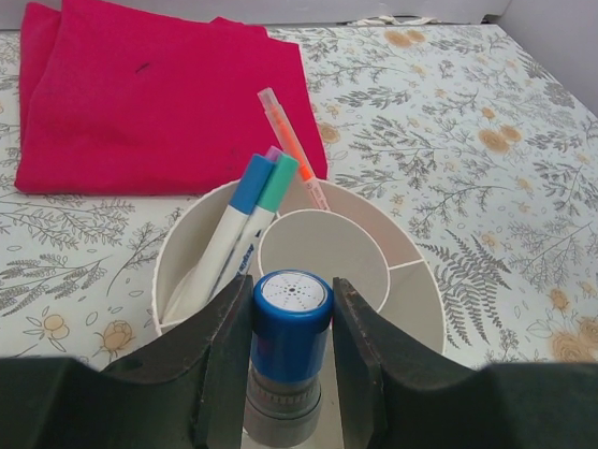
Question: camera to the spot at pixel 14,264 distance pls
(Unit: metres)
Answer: It's roughly 0.266 metres from the lens.

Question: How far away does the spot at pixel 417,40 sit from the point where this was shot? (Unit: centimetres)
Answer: It's roughly 60.5 centimetres from the lens.

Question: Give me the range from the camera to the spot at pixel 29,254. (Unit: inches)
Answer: Its depth is about 10.8 inches.

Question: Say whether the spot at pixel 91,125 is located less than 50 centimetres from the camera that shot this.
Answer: Yes

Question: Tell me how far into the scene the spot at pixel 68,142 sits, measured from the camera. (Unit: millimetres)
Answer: About 312 millimetres from the camera.

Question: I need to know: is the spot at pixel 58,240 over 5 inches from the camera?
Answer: Yes

